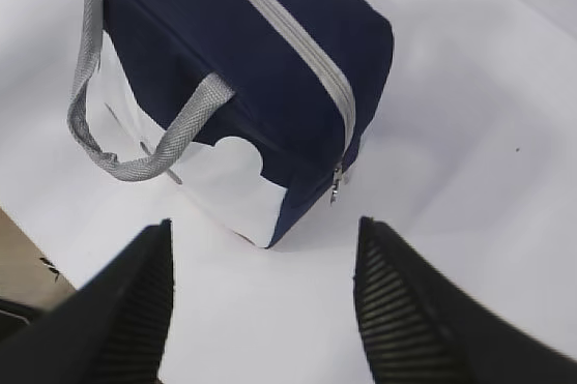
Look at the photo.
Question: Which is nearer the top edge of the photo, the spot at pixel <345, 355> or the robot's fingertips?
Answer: the robot's fingertips

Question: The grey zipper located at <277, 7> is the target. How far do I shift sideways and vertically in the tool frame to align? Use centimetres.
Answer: 1.3 centimetres to the right / 2.2 centimetres up

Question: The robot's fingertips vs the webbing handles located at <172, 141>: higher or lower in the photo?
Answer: lower

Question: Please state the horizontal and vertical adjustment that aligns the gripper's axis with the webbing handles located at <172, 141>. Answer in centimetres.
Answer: 5.4 centimetres to the left / 5.5 centimetres down

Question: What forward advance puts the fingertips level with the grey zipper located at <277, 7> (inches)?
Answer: ~9.0 inches

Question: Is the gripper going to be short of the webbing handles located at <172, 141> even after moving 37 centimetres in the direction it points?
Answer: no

